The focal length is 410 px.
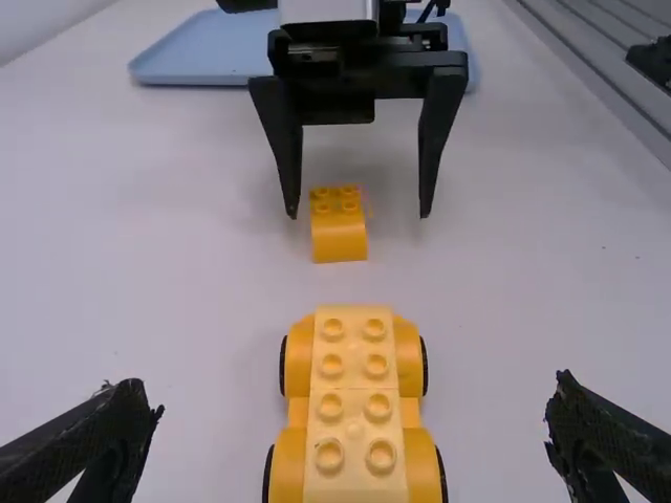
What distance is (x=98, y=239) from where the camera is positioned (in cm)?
26.3

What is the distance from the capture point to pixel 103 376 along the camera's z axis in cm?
19.3

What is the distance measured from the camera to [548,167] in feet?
1.053

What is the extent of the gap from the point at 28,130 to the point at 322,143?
0.884ft

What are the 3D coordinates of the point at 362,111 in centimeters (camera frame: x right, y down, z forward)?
(1.1, -9.1, 25.9)

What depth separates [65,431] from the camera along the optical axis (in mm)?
68

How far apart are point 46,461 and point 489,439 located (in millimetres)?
159

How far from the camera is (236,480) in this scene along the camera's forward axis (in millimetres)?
160

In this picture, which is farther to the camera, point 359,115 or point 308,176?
point 308,176

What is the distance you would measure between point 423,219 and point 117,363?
0.196 meters

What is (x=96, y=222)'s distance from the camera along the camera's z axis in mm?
274

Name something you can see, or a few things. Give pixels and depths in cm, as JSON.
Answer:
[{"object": "small block", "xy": [339, 241], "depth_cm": 23.9}]

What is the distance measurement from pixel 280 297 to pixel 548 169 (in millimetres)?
234

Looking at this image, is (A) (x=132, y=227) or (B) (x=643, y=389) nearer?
(B) (x=643, y=389)

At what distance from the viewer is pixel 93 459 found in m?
0.074

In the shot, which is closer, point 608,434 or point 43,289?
point 608,434

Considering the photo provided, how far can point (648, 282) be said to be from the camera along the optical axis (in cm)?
23.4

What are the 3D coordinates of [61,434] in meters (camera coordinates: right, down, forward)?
(-0.047, 0.030, 0.067)
